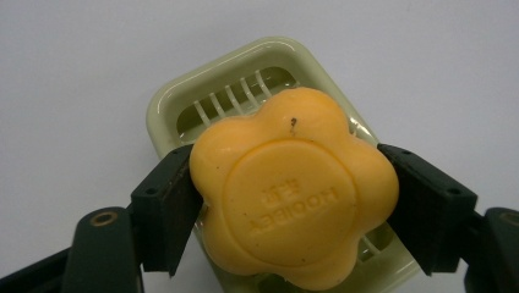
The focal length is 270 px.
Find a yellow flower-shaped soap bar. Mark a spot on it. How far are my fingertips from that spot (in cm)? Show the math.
Where the fingertips would meet: at (282, 164), depth ≈ 11.4 cm
Yellow flower-shaped soap bar: at (296, 183), depth ≈ 6.9 cm
Ahead = object depth − fingertip depth = 6.9 − 11.4 = -4.5 cm
Right of the fingertips ≈ 0.0 cm
Down from the fingertips ≈ 0.2 cm
Total distance = √(ahead² + right² + down²) = √((-4.5)² + 0.0² + 0.2²) = 4.5 cm
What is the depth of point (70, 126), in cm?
15.2
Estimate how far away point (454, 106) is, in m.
0.154
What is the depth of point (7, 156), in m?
0.146
